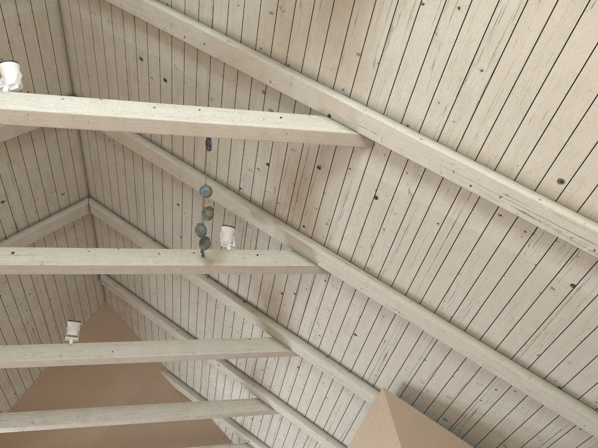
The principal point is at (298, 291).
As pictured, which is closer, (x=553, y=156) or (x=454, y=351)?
(x=553, y=156)

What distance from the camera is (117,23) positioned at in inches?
77.4

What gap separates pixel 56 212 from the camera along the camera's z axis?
2698mm

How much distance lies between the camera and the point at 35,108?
138 cm

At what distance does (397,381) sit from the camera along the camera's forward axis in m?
2.22

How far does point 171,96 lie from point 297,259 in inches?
31.9

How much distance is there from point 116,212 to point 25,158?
0.52m

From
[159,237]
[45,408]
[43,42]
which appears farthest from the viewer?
[45,408]

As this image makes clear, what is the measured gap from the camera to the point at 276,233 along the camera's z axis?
2.07m

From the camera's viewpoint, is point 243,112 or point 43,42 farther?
point 43,42

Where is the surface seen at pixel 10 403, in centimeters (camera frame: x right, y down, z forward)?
(-184, 72, 328)

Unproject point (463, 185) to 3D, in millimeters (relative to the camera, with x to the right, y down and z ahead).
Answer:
(478, -305, 1493)

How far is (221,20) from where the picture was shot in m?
1.69

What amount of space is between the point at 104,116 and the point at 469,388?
1.59 m

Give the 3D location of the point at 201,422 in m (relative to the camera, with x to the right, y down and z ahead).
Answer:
(-0.68, 0.92, 3.60)

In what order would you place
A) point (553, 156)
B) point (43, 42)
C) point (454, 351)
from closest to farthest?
point (553, 156) < point (454, 351) < point (43, 42)

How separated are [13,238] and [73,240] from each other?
0.41 metres

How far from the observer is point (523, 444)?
6.59 ft

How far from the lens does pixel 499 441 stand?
208 cm

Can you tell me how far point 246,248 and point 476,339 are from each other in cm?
105

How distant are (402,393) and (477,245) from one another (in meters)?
0.88

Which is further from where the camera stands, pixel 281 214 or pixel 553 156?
pixel 281 214

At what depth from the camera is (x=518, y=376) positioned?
1.78 meters
